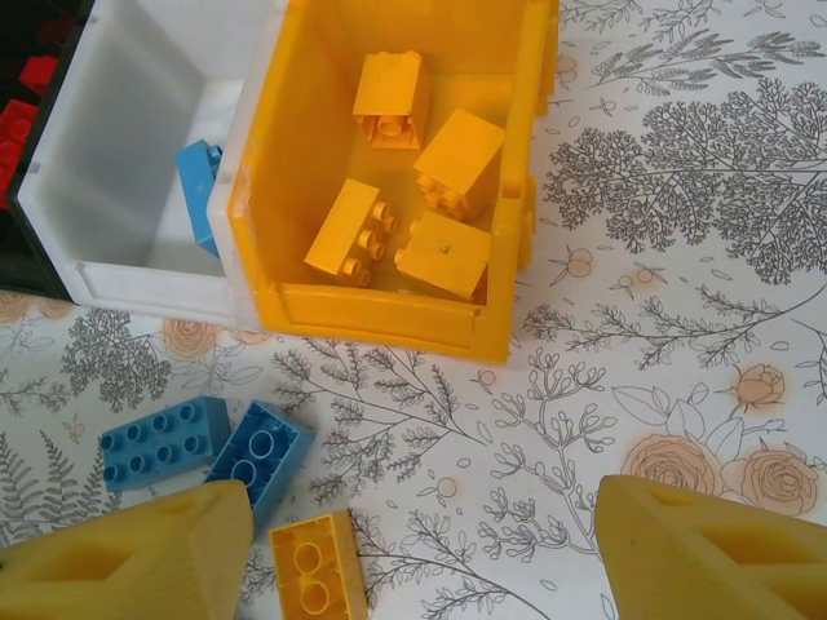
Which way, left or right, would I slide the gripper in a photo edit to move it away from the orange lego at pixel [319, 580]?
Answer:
right
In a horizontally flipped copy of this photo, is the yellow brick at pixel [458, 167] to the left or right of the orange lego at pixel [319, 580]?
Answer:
left
